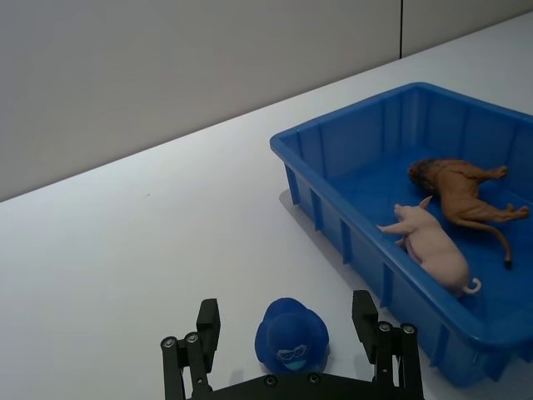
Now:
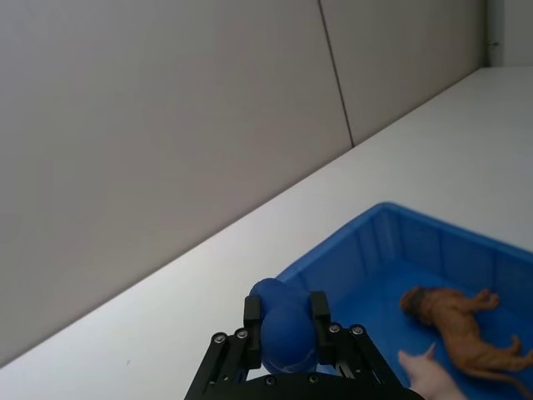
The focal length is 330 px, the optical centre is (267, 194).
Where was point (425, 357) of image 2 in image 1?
[419, 206]
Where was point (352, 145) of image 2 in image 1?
[400, 56]
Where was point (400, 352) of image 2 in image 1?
[397, 205]
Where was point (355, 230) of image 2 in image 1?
[382, 99]
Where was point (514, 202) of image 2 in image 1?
out of view
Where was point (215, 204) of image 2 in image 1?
[251, 84]
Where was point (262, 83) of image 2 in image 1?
out of view
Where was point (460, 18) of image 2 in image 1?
out of view
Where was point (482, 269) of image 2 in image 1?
[499, 145]
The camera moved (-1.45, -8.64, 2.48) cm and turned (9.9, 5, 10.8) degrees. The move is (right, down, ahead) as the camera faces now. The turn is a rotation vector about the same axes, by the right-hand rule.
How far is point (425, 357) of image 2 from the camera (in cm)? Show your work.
In image 1: (419, 206)
Lens distortion: small
Corrected for the turn = (419, 206) rotated by (-9.9, -5, -10.8) degrees = (392, 237)
Disparity in y = 237 − 357 = -120 px
Pixels from centre = 237 − 194 = 43 px
Depth = (focal length × move down − pixels from centre × move ahead) / disparity = (330 × (-8.64) − 43 × 2.48) / (-120) = (-2851.2 − 106.64) / (-120) = -2957.84 / (-120) = 24.6 cm
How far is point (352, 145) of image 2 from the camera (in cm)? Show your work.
In image 1: (400, 56)
Lens distortion: small
Corrected for the turn = (400, 56) rotated by (-9.9, -5, -10.8) degrees = (341, 104)
Disparity in y = 104 − 145 = -41 px
Pixels from centre = 104 − 194 = -90 px
Depth = (focal length × move down − pixels from centre × move ahead) / disparity = (330 × (-8.64) − (-90) × 2.48) / (-41) = (-2851.2 − (-223.2)) / (-41) = -2628 / (-41) = 64.1 cm
